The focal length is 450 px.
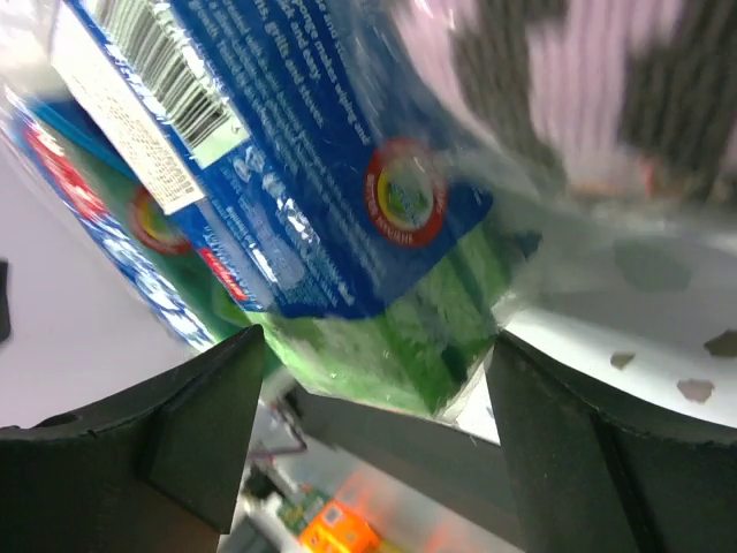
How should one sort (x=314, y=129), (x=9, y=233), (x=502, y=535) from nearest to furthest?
(x=314, y=129), (x=502, y=535), (x=9, y=233)

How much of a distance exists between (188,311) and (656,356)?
0.491 feet

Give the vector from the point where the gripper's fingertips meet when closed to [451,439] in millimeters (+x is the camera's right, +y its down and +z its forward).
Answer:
(45, 73, 114)

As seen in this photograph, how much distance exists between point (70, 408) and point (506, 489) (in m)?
0.66

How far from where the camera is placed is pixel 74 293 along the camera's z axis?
0.64m

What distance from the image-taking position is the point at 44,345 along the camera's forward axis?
0.62 meters

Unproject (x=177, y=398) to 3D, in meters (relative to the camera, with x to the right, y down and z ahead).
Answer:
(-0.039, 0.022, 0.088)

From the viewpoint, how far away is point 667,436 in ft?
0.20

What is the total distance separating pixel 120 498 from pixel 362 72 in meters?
0.09

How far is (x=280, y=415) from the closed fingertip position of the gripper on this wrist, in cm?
42.3

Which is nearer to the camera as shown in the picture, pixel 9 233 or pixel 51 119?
pixel 51 119

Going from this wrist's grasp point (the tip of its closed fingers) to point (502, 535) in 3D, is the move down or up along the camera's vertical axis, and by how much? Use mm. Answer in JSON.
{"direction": "down", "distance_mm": 150}

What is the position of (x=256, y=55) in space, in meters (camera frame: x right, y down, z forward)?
(-0.022, -0.041, 0.081)

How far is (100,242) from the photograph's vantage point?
0.16 meters

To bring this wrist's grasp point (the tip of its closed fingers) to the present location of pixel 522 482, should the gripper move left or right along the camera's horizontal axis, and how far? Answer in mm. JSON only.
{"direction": "right", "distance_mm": 37}

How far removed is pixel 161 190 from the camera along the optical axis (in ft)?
0.39

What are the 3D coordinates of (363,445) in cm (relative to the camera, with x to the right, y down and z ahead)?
(-1.2, 13.9, 38.9)

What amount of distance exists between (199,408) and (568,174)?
83 millimetres

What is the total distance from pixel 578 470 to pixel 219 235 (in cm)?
9.4

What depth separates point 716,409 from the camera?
129 millimetres

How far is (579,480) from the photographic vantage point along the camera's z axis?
8.0 centimetres

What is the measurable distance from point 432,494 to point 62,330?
576 mm

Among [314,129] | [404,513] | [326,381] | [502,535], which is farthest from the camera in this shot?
[404,513]

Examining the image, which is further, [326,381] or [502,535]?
[502,535]

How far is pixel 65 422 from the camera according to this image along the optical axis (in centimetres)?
7.4

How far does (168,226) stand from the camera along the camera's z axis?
14.9 centimetres

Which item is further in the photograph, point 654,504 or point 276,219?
point 276,219
